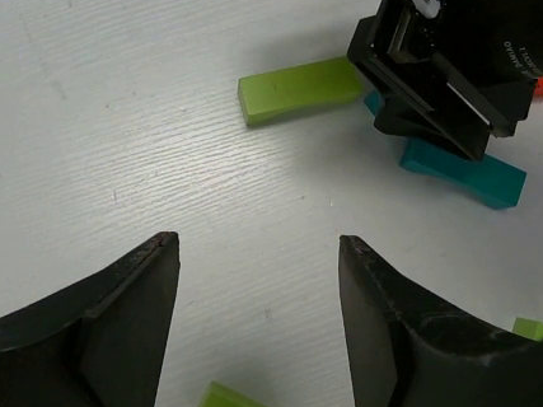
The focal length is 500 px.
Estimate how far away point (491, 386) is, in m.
0.05
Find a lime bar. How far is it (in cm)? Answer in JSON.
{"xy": [327, 83], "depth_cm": 31.4}
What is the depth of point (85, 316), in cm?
8.5
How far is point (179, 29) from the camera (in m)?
0.33
